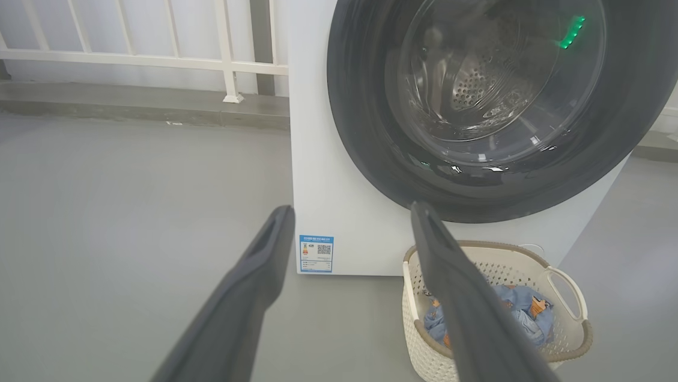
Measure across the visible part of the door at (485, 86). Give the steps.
Physical span ~ 48.5 cm
Endpoints: (328, 86), (673, 86)
Span in the image = 673 - 328 = 345 px
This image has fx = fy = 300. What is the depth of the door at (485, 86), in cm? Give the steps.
Depth = focal length * physical span / span in the image = 300 * 48.5 / 345 = 42.2 cm
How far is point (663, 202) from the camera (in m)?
1.09
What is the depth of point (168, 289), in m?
0.61
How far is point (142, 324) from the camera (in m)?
0.54
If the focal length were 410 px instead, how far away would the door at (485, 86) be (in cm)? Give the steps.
Depth = focal length * physical span / span in the image = 410 * 48.5 / 345 = 57.6 cm
